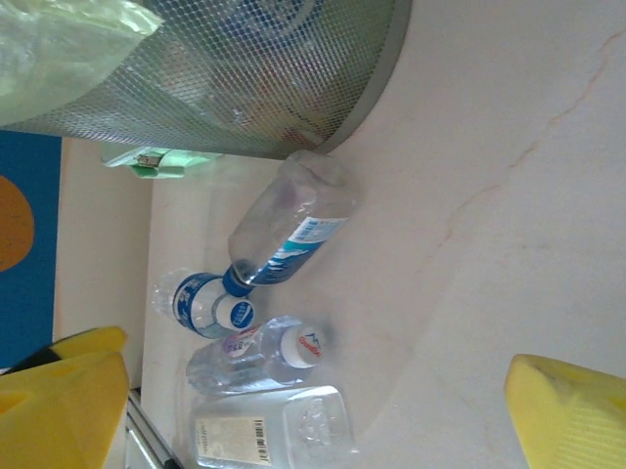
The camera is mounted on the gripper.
Hey, quick question: would the longer blue-labelled bottle at x=309, y=199 be too wide for the gripper if the fingers open to 4.1cm?
Answer:
yep
In the wrist camera image, does the plastic bottle at x=192, y=298 need to be moved right or left to be at the longer blue-labelled bottle at x=309, y=199?
Answer:
right
vertically in the picture, does the longer blue-labelled bottle at x=309, y=199 go down or up to reach the plastic bottle at x=192, y=298?
Answer:
down
